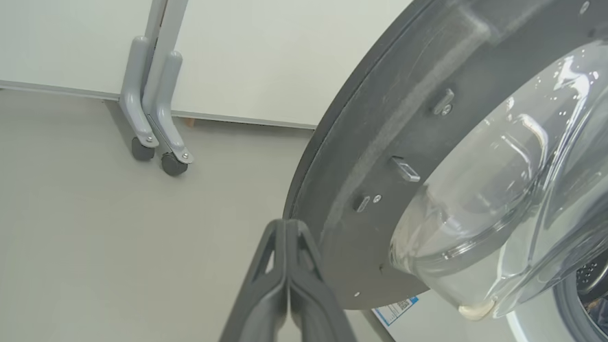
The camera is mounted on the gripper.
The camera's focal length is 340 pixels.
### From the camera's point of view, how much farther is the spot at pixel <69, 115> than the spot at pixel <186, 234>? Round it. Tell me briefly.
The spot at pixel <69, 115> is 5 in farther back.

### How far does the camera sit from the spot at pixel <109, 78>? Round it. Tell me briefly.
Depth: 31 in.

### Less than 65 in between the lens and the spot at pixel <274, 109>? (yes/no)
yes

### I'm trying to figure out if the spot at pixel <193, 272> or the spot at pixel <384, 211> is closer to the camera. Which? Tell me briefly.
The spot at pixel <384, 211> is the nearer one.

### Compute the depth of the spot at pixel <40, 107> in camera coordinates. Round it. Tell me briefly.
Roughly 31 in.

